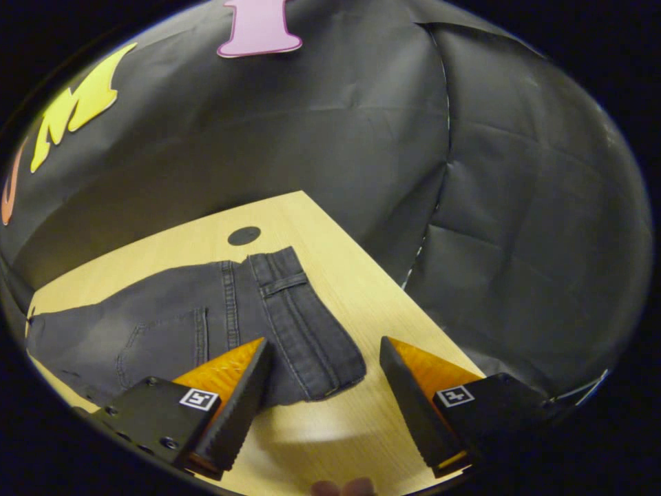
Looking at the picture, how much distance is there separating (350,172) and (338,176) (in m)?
0.032

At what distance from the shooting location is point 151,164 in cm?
28.5

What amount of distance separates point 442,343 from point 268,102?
487mm

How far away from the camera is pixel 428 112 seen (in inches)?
17.06

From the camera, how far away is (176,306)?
18.8cm

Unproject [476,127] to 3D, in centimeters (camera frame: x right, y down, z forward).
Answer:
(38.6, -36.2, 40.2)

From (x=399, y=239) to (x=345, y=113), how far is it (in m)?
0.428

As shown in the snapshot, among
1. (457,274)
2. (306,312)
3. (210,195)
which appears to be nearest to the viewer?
(306,312)

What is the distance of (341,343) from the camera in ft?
0.492

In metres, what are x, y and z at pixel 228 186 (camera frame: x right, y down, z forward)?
(-0.206, -0.144, 0.402)

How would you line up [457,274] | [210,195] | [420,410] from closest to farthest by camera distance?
[420,410], [210,195], [457,274]

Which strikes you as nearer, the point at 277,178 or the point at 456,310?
the point at 277,178

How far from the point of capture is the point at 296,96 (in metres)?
0.340

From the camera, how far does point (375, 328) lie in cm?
16.4

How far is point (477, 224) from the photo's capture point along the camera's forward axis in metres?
0.532

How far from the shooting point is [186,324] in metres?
0.165

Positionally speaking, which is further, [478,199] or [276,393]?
[478,199]

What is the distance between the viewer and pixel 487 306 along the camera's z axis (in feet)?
1.907

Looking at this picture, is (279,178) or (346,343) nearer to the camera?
(346,343)

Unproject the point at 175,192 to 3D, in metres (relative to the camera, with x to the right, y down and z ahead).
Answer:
(-0.307, -0.128, 0.351)

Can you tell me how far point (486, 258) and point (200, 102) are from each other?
32.46 inches

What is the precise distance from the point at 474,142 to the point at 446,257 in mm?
414

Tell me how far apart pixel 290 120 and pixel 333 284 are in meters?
0.374
